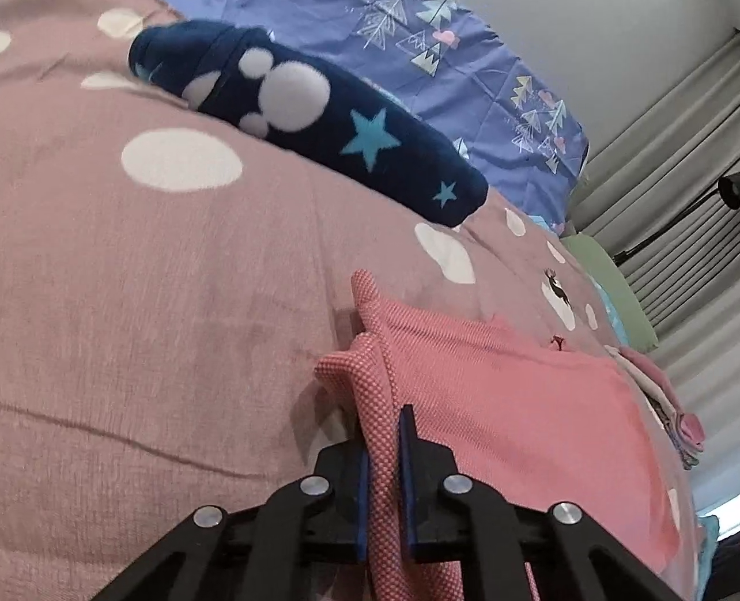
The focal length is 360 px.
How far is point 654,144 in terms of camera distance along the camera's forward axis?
1140mm

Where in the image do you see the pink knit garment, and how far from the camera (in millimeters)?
(507, 401), 161 millimeters

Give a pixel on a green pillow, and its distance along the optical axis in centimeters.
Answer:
[615, 285], 105.8 centimeters

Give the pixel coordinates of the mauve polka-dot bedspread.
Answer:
(104, 327)

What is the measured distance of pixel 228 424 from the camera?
3.67 inches

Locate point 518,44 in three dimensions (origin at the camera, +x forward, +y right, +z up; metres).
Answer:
(0.966, 0.527, 0.964)

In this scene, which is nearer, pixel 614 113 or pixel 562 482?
pixel 562 482

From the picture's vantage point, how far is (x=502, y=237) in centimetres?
59.3

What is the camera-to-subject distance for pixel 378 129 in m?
0.288

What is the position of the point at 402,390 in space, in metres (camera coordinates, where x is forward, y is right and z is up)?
(0.124, 0.012, -0.032)

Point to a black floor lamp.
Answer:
(731, 189)

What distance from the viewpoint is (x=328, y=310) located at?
152mm

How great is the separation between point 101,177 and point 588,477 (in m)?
0.303

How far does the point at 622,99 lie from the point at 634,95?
0.287 feet

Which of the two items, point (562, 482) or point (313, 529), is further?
point (562, 482)

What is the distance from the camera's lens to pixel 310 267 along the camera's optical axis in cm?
16.3

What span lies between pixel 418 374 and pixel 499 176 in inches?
41.02

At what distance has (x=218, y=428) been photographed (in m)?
0.091

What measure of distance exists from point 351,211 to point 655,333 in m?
1.373

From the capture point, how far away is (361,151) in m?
0.292

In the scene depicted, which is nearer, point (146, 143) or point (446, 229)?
point (146, 143)
